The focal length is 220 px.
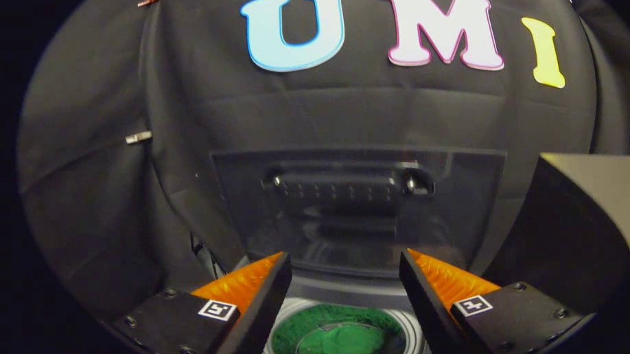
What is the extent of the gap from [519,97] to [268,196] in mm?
726

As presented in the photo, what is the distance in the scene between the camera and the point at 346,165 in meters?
0.230

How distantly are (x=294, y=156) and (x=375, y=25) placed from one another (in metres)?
0.489

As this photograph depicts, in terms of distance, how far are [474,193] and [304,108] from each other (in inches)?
19.36

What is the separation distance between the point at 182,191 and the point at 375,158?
87.8 centimetres

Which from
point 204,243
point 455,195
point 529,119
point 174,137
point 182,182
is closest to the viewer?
point 455,195

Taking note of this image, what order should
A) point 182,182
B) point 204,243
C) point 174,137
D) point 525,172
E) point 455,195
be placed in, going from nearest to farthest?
1. point 455,195
2. point 525,172
3. point 174,137
4. point 182,182
5. point 204,243

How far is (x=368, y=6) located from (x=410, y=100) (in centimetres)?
32.7

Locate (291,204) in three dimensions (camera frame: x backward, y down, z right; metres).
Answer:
(-0.272, 0.038, -0.029)

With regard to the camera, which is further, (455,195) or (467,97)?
(467,97)

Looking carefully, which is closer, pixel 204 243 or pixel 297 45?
pixel 297 45

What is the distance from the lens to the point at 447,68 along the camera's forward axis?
0.445 meters

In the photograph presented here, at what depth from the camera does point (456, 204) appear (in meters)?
0.210

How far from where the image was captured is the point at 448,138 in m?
0.532

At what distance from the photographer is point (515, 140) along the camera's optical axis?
18.67 inches

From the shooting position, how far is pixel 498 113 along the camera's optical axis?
45.7cm

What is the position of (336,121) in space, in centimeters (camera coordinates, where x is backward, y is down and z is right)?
(-58.0, -16.8, 5.5)

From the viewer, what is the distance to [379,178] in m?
0.223

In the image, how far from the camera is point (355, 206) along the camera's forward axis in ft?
0.812

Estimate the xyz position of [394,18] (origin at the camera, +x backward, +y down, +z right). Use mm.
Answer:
(-413, -470, 190)

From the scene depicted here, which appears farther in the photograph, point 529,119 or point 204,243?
point 204,243

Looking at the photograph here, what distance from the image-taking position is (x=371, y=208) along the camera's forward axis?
244 mm

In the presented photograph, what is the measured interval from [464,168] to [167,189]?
39.24 inches
